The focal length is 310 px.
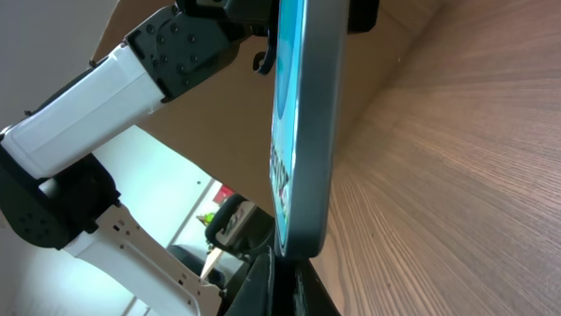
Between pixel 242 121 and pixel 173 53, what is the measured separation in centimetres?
66.4

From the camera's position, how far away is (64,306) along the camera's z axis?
2544mm

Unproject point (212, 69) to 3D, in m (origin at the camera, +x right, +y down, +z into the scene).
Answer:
(-0.053, -0.070, 0.240)

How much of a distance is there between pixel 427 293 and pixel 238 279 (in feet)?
7.25

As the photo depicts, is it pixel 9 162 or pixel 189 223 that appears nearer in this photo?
pixel 9 162

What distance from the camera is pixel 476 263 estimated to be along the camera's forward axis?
29.5 cm

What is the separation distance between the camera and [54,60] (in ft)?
6.35

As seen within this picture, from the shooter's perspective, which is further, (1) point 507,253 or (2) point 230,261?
(2) point 230,261

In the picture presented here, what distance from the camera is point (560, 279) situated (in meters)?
0.23

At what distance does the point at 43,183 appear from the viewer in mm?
309

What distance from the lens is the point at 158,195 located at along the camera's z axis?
239.2 cm

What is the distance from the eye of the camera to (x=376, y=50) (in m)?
0.85

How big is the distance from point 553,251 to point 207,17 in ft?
1.02

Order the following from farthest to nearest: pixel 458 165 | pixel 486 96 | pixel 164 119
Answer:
pixel 164 119
pixel 486 96
pixel 458 165

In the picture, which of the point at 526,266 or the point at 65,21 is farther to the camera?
the point at 65,21

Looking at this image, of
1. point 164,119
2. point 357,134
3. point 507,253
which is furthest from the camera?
point 164,119

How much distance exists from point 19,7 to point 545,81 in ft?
8.34

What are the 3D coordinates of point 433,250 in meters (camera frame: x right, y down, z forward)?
(0.180, 0.109, 0.354)

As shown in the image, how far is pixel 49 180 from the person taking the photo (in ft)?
1.02

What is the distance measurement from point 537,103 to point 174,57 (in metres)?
0.39

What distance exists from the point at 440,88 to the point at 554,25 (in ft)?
0.61

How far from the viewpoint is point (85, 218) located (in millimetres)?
330

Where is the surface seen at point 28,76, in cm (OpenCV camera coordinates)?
(-160.1, -51.8, 194.3)
